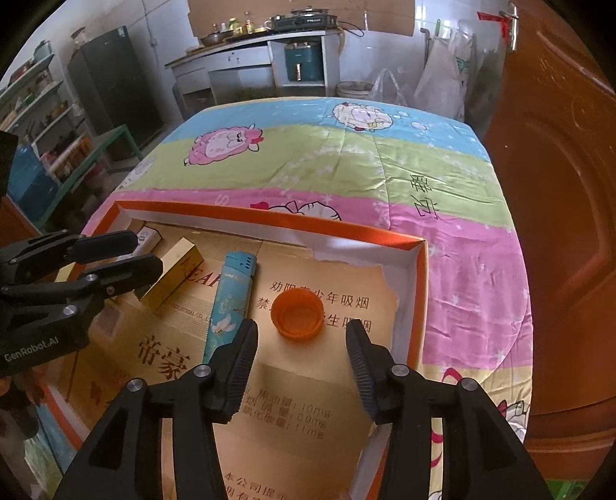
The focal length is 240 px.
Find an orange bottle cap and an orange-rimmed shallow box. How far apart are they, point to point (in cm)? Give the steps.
Orange bottle cap: at (296, 311), depth ≈ 14.3 cm
Orange-rimmed shallow box: at (269, 220), depth ≈ 15.9 cm
Gap across the image ≈ 6.1 cm
Depth gap = 15.9 - 14.3 = 1.6 cm
Total distance = √(gap across the image² + depth gap²) = √(6.1² + 1.6²) = 6.3 cm
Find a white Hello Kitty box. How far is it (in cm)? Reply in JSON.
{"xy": [148, 236], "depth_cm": 18.6}
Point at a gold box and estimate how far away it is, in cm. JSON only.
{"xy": [173, 273], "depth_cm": 15.7}
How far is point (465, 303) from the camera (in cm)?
13.8
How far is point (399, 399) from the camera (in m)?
0.066
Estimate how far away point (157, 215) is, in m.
0.197
